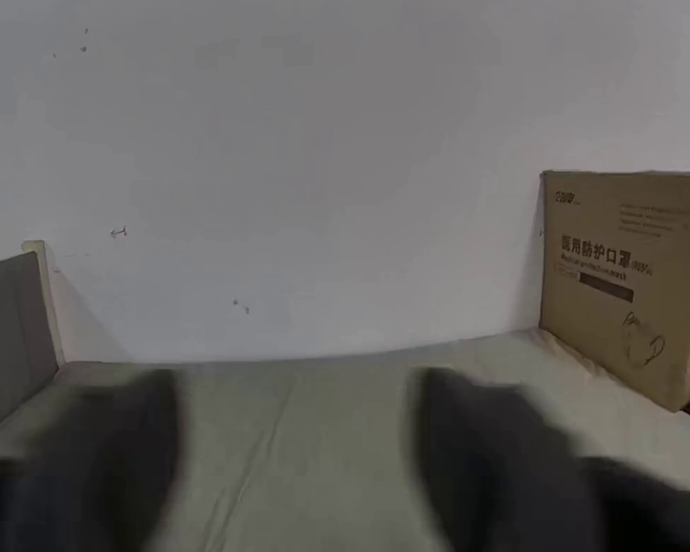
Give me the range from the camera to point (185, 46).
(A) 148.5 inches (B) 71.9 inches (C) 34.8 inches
(C) 34.8 inches

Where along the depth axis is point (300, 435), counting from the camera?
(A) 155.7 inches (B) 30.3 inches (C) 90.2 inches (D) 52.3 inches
(B) 30.3 inches

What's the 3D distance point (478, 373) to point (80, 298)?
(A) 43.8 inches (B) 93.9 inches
(A) 43.8 inches

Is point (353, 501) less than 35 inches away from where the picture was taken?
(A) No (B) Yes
(B) Yes

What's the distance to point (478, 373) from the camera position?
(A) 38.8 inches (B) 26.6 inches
(A) 38.8 inches

